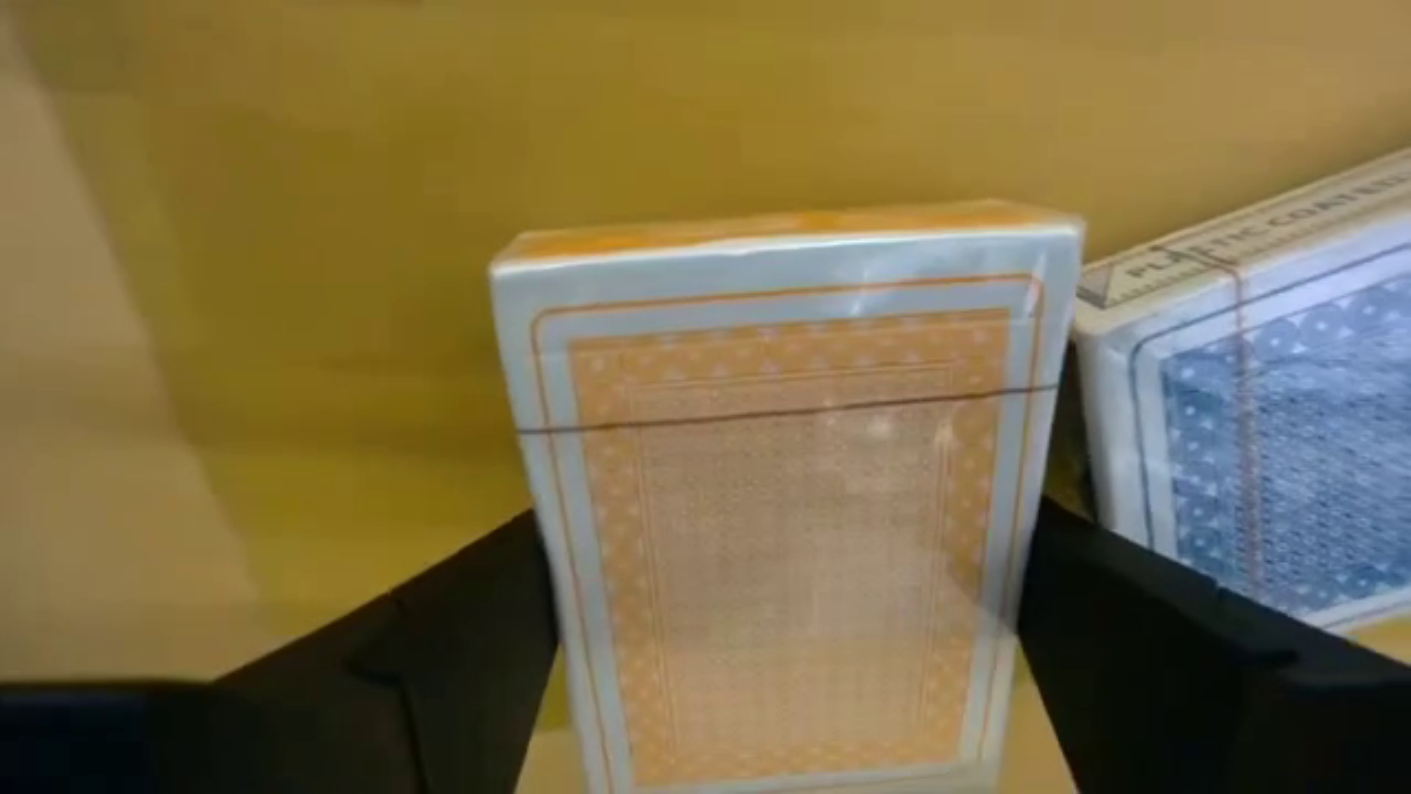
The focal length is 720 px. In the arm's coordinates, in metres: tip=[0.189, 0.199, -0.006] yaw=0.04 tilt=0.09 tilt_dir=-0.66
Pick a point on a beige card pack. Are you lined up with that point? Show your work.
Beige card pack: at (785, 486)
Going straight down, the gripper lands at: (777, 528)
Gap right in the picture ≈ -0.002 m
Gap up in the picture ≈ 0.018 m
Picture right, in the arm's axes = (cos(yaw), sin(yaw)) = (cos(0.04), sin(0.04)) = (0.999, 0.040)
Picture up, in the arm's axes = (-sin(yaw), cos(yaw)) = (-0.040, 0.999)
Move = gap right × picture right + gap up × picture up = -0.002 × (0.999, 0.040) + 0.018 × (-0.040, 0.999) = (-0.003, 0.018) m
Goal = tip + move = (0.189, 0.199) + (-0.003, 0.018) = (0.186, 0.217) m
Length of the move = √((-0.003)² + 0.018²) = 0.018 m
Lined up (within 0.02 m)? 0.018 < 0.02, so yes
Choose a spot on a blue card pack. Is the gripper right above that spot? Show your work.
Blue card pack: at (1257, 420)
Going straight down, the gripper lands at: (777, 528)
Gap right in the picture ≈ 0.060 m
Gap up in the picture ≈ 0.023 m
Picture right, in the arm's axes = (cos(yaw), sin(yaw)) = (cos(0.04), sin(0.04)) = (0.999, 0.040)
Picture up, in the arm's axes = (-sin(yaw), cos(yaw)) = (-0.040, 0.999)
Move = gap right × picture right + gap up × picture up = 0.060 × (0.999, 0.040) + 0.023 × (-0.040, 0.999) = (0.059, 0.025) m
Goal = tip + move = (0.189, 0.199) + (0.059, 0.025) = (0.248, 0.224) m
Length of the move = √(0.059² + 0.025²) = 0.064 m
Lined up (within 0.02 m)? 0.064 ≥ 0.02, so no
